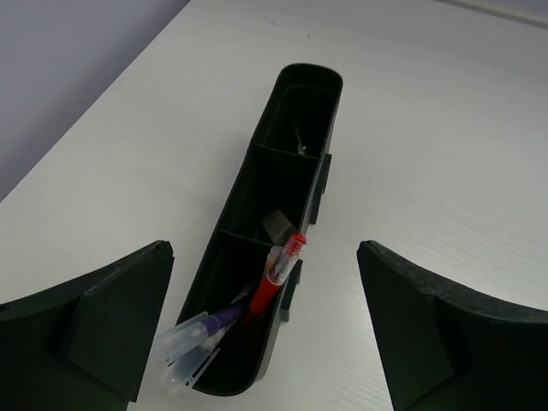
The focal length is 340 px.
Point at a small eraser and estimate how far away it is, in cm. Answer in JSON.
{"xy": [276, 226], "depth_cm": 26.4}
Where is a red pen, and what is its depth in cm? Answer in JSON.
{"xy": [272, 283], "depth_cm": 18.6}
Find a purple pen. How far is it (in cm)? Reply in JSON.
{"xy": [201, 338], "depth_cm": 17.6}
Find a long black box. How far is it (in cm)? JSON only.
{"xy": [310, 106], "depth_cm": 28.6}
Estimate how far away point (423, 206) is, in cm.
31.7
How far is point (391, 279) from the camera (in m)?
0.106
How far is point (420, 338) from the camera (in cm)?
8.5
